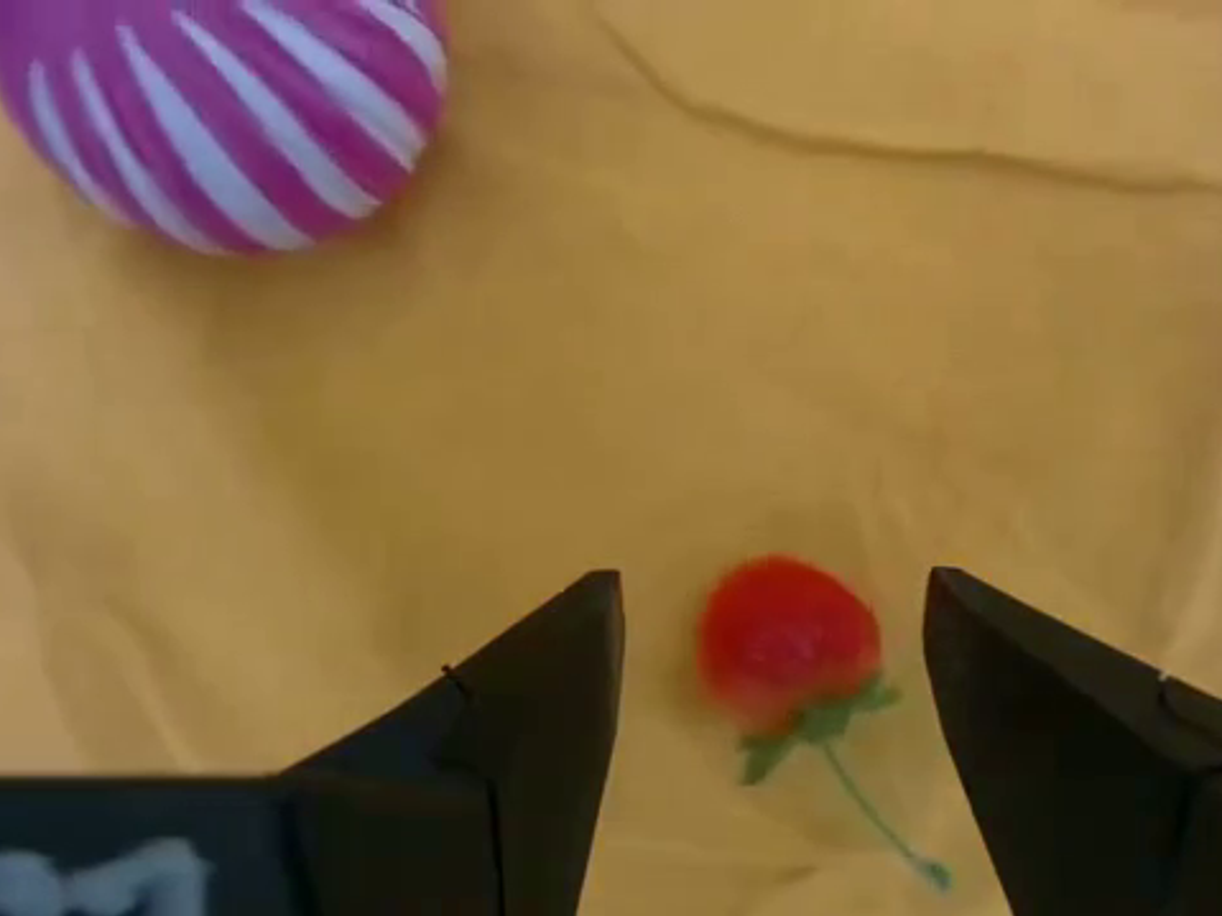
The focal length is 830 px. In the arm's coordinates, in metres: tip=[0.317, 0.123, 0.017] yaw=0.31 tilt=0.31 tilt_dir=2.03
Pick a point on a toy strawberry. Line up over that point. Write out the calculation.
Toy strawberry: at (792, 674)
Where the gripper would land: (764, 585)
Offset right in the picture ≈ 0.004 m
Offset up in the picture ≈ -0.013 m
Picture right, in the arm's axes = (cos(yaw), sin(yaw)) = (cos(0.31), sin(0.31)) = (0.952, 0.305)
Picture up, in the arm's axes = (-sin(yaw), cos(yaw)) = (-0.305, 0.952)
Move = offset right × picture right + offset up × picture up = 0.004 × (0.952, 0.305) + (-0.013) × (-0.305, 0.952) = (0.008, -0.011) m
New position = tip + move = (0.317, 0.123) + (0.008, -0.011) = (0.325, 0.112) m
Length of the move = √(0.008² + (-0.011)²) = 0.014 m
Lined up before moving (within 0.02 m)? 0.014 < 0.02, so yes
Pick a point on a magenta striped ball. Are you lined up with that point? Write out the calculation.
Magenta striped ball: at (230, 116)
Where the gripper would land: (764, 585)
Offset right in the picture ≈ -0.061 m
Offset up in the picture ≈ 0.057 m
Picture right, in the arm's axes = (cos(yaw), sin(yaw)) = (cos(0.31), sin(0.31)) = (0.952, 0.305)
Picture up, in the arm's axes = (-sin(yaw), cos(yaw)) = (-0.305, 0.952)
Move = offset right × picture right + offset up × picture up = -0.061 × (0.952, 0.305) + 0.057 × (-0.305, 0.952) = (-0.075, 0.036) m
New position = tip + move = (0.317, 0.123) + (-0.075, 0.036) = (0.242, 0.159) m
Length of the move = √((-0.075)² + 0.036²) = 0.083 m
Lined up (within 0.02 m)? 0.083 ≥ 0.02, so no
